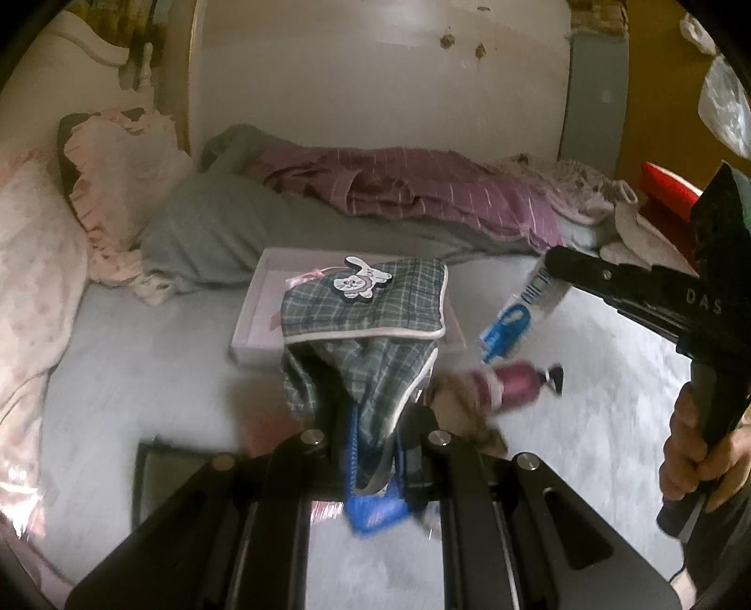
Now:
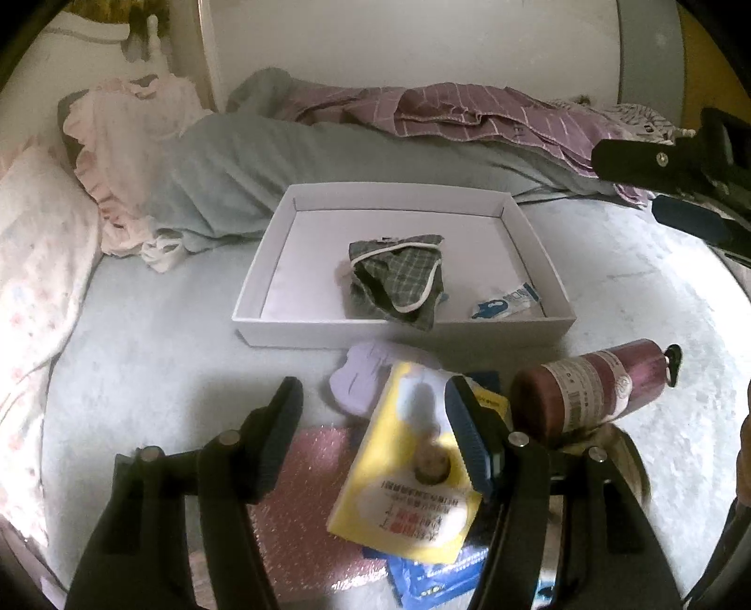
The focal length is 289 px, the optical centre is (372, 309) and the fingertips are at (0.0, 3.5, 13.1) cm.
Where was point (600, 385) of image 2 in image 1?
[477, 392]
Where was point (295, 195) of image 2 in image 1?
[268, 257]
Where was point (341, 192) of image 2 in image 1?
[303, 256]
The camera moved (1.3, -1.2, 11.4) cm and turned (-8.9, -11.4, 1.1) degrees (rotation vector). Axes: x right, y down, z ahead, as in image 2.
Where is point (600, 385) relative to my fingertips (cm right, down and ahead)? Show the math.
Same point in image 1: (477, 392)
Lens distortion: too large to triangulate
Depth by eye ~ 13.1 cm
Right of the camera ~ 13.9 cm
Down from the camera ~ 4.6 cm
Offset = (right, down, depth) - fingertips = (13.9, 4.6, 13.1) - (0.0, 3.5, 13.1) = (13.9, 1.1, 0.0) cm
Between the fingers? no
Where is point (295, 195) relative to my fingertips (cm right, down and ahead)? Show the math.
Same point in image 1: (268, 257)
Lens distortion: small
Without the rotation = (268, 257) rotated by (8.9, 11.4, -1.1) degrees = (325, 214)
Disparity in x = 325 - 295 = 30 px
Pixels from centre = 325 - 372 = -47 px
Depth = (focal length * move right - pixels from centre * move ahead) / disparity = (289 * 1.3 - (-47) * 11.4) / 30 = (375.7 - (-535.8)) / 30 = 911.5 / 30 = 30.4 cm
Right of the camera ~ -8.7 cm
Down from the camera ~ -13.0 cm
Offset = (right, down, depth) - fingertips = (-8.7, -13.0, 30.4) - (0.0, 3.5, 13.1) = (-8.7, -16.5, 17.3) cm
Between the fingers? no
